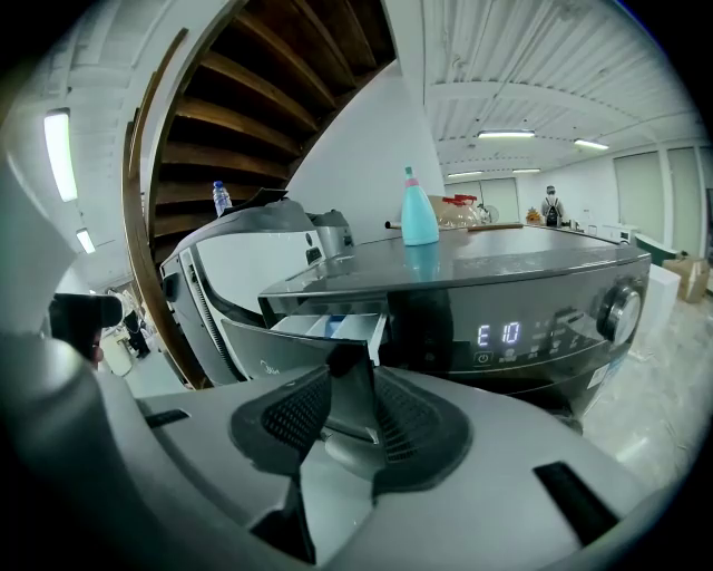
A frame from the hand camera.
Question: i need the depth for point column 499, row 245
Answer: 0.206 m

Question: From this vantage point, how far off is point column 218, row 365?
Answer: 0.514 m

Question: Tell me the distance from the camera to point column 363, row 258.
Answer: 0.332 m

Question: Work out how far point column 231, row 242 is from the camera's viewpoint.
Answer: 0.407 m

Question: Depth reading at point column 221, row 244?
Answer: 0.402 m

Question: Point column 411, row 229 is it farther from camera than point column 339, row 386? True or false?
Answer: True

